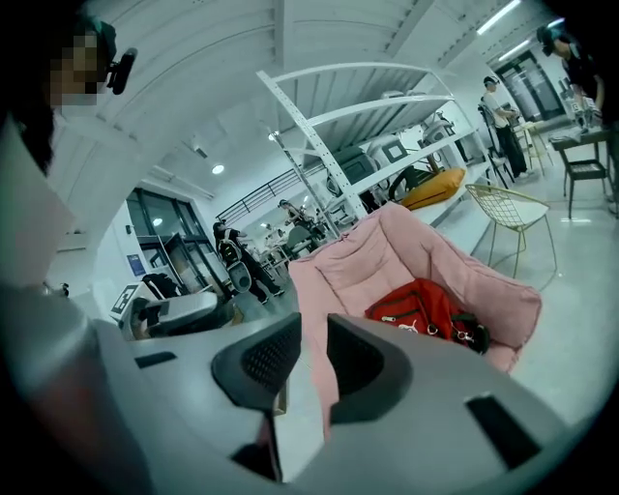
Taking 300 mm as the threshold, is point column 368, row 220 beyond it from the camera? yes
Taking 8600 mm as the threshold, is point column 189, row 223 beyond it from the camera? no
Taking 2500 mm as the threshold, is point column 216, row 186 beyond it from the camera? yes
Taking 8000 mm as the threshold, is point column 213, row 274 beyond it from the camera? no
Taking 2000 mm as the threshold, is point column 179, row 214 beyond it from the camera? yes
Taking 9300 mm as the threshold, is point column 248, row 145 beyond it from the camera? no
